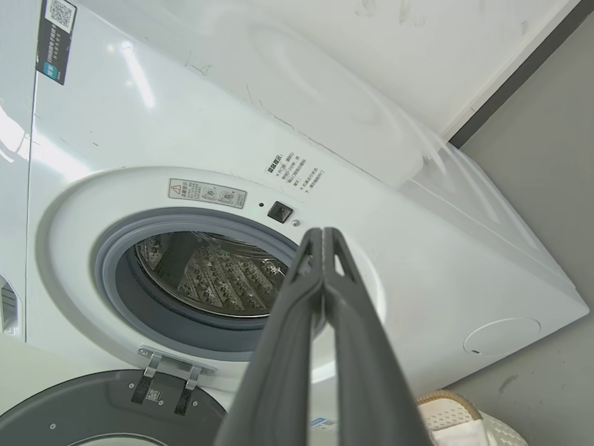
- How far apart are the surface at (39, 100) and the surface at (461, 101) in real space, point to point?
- I'd say 34.8 inches.
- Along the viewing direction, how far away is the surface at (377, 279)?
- Roughly 14.6 inches.
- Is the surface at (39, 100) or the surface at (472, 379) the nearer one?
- Should be the surface at (39, 100).
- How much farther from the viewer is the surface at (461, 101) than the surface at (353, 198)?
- 19.4 inches more distance.
